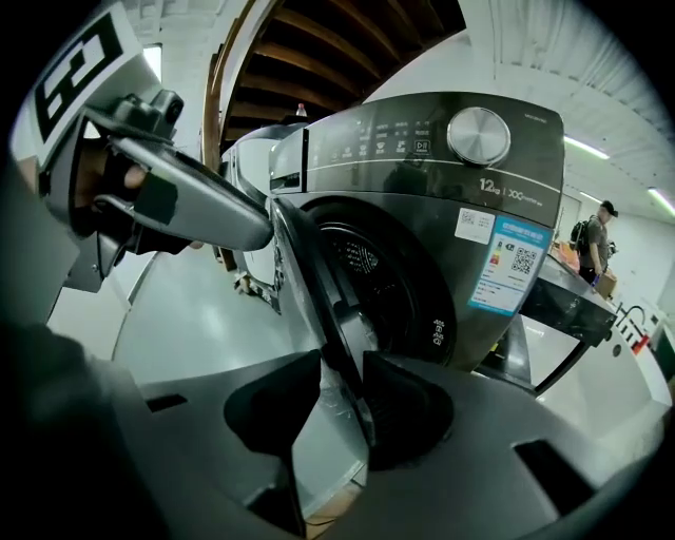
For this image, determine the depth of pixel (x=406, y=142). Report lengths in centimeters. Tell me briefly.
The camera is separated from pixel (x=406, y=142) by 15.9 centimeters.

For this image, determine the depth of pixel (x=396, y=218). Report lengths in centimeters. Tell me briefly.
The camera is separated from pixel (x=396, y=218) by 20.4 centimeters.

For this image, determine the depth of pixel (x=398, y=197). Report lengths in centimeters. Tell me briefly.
The camera is separated from pixel (x=398, y=197) by 19.2 centimeters.

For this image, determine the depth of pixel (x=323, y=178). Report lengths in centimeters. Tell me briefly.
The camera is separated from pixel (x=323, y=178) by 26.7 centimeters.

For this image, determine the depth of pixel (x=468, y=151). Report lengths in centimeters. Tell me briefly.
The camera is separated from pixel (x=468, y=151) by 11.1 centimeters.

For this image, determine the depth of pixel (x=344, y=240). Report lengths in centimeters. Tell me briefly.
The camera is separated from pixel (x=344, y=240) by 29.4 centimeters.

